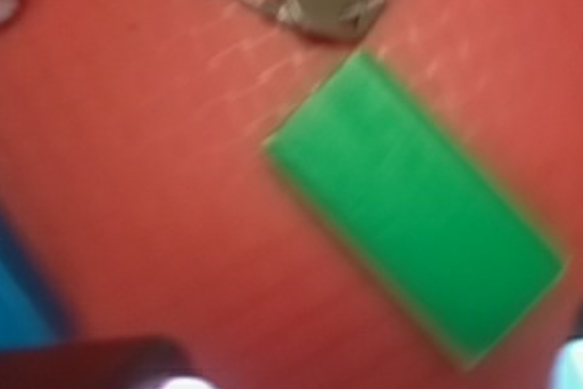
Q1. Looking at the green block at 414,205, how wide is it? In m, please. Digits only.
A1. 0.031

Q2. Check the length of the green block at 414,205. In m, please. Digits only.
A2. 0.063

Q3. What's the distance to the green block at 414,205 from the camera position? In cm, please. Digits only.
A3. 14.0

